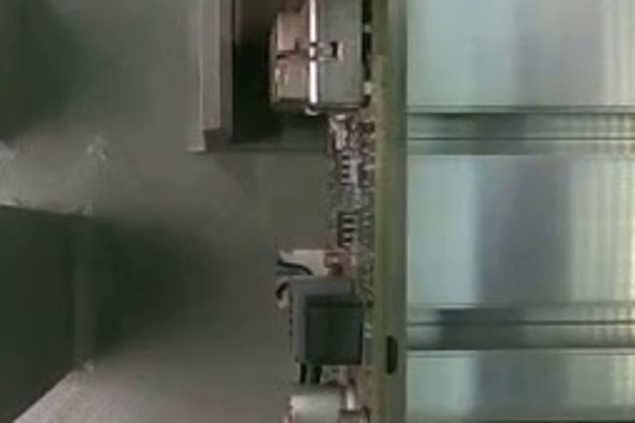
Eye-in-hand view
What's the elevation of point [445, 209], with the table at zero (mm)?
0
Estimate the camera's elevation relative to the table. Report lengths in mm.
195
